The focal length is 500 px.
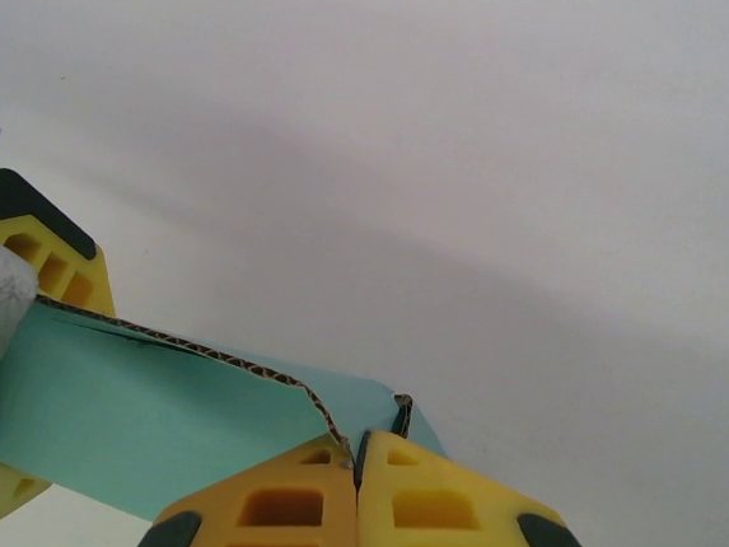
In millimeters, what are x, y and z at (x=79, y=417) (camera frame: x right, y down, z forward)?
(-72, 36, 123)

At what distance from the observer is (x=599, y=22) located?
0.994ft

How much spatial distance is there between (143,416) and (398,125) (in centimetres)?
22.7

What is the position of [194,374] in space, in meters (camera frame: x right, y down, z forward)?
(-0.041, 0.025, 0.120)

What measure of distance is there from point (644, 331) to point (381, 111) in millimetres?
190

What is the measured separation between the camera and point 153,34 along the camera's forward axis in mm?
399

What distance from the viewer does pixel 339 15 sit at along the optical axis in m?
0.359

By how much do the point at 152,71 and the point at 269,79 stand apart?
10.3 centimetres

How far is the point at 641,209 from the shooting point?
0.238m

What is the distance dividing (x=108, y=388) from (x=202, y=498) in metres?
0.067

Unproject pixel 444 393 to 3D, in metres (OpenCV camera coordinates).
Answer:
(0.035, 0.052, 0.215)

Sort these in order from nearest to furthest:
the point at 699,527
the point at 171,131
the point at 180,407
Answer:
the point at 180,407, the point at 699,527, the point at 171,131

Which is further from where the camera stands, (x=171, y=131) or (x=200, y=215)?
(x=171, y=131)

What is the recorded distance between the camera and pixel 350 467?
0.254 feet

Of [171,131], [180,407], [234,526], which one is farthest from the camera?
[171,131]

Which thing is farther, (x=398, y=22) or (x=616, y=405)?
(x=398, y=22)

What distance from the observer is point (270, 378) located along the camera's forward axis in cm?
11.4

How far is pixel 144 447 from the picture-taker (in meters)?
0.122

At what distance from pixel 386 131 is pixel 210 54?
16.8cm

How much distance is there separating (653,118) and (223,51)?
11.45 inches

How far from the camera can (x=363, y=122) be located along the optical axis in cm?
30.3

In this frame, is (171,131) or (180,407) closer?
(180,407)

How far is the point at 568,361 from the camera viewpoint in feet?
0.694
